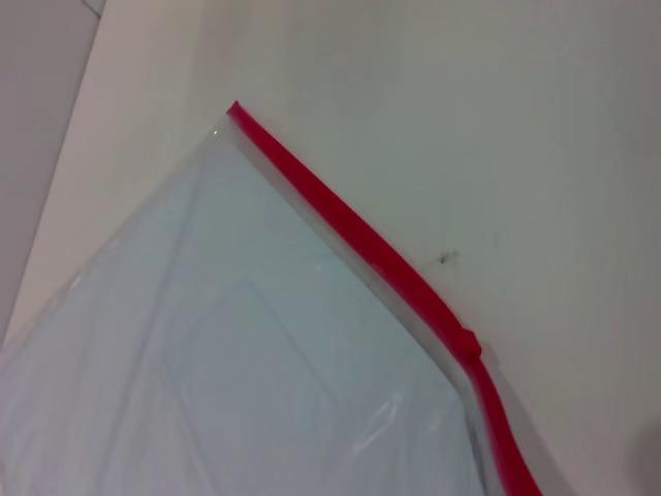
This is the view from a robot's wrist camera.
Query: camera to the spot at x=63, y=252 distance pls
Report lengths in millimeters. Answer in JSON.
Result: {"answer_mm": 425}
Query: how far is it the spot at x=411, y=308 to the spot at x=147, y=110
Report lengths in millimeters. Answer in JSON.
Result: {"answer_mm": 281}
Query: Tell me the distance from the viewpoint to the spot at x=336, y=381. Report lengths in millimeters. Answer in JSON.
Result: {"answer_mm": 264}
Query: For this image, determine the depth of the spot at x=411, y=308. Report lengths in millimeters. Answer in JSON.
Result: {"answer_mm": 259}
